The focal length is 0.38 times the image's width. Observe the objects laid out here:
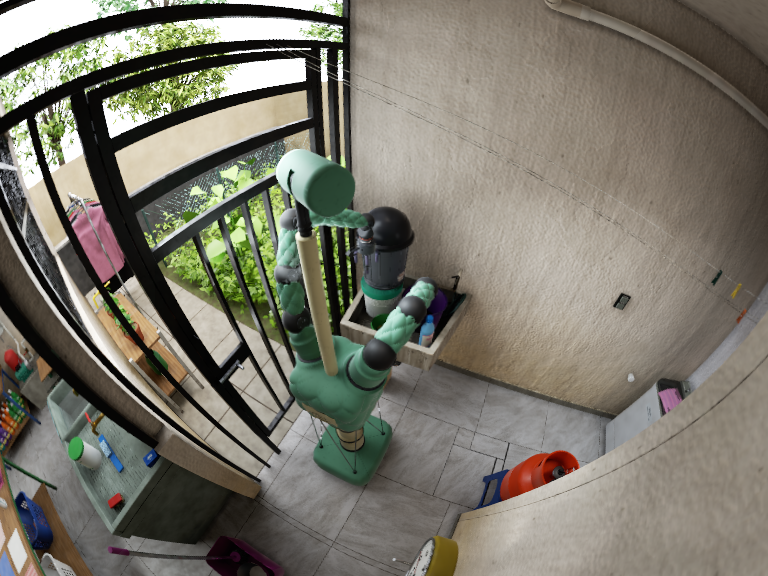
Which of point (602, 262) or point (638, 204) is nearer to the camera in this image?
point (638, 204)

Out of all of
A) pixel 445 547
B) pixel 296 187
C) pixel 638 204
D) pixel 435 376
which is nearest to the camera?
pixel 445 547

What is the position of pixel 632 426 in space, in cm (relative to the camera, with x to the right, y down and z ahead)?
(193.7, 108.0, 150.0)

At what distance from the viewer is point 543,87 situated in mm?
955

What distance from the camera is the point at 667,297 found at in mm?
1181

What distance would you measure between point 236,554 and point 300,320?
1.764 m

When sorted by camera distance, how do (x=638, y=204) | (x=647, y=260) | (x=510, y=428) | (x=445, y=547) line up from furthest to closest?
1. (x=510, y=428)
2. (x=647, y=260)
3. (x=638, y=204)
4. (x=445, y=547)

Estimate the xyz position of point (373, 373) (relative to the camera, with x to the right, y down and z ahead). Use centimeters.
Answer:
(-3.7, 30.0, 99.2)

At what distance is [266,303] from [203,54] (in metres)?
2.712

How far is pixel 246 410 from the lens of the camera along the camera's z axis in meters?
1.379

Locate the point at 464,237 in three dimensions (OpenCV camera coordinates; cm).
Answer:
(47.3, -29.6, 165.0)

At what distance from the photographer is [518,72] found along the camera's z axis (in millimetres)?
963

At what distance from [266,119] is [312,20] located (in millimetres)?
6197

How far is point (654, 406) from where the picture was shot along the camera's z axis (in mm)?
1331

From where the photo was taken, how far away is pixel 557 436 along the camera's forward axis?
6.328 ft

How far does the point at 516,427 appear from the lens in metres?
2.033

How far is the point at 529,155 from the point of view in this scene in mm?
1193

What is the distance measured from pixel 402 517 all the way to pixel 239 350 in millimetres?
1533

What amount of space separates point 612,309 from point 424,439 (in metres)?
1.620

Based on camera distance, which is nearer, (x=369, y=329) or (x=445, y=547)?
(x=445, y=547)

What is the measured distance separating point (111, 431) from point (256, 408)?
1228 mm

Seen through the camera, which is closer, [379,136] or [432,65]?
[432,65]

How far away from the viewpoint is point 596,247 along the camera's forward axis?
1288mm
